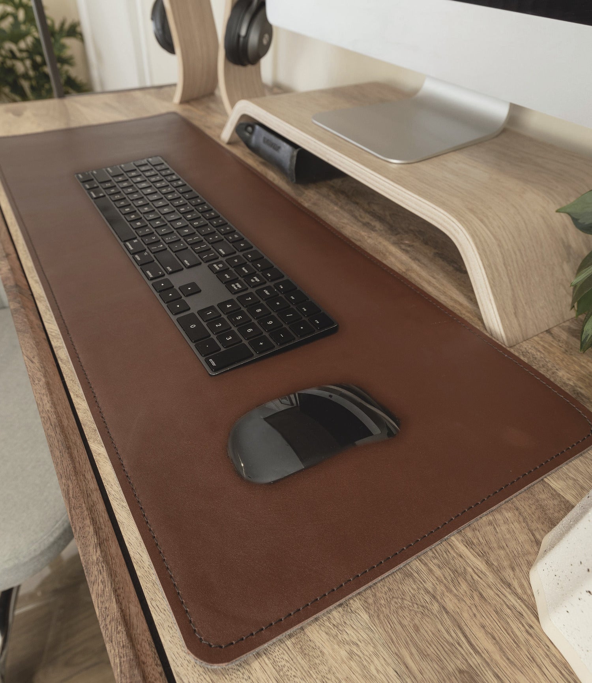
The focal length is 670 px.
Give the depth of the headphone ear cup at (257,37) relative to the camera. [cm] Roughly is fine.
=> 89cm
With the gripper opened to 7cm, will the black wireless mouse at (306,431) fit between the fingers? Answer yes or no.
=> yes
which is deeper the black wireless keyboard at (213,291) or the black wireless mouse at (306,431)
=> the black wireless keyboard
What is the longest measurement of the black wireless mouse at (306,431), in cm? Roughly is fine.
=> 11cm
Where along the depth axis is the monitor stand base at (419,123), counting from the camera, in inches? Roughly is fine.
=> 28in
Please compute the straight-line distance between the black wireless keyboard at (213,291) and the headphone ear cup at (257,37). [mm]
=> 469mm
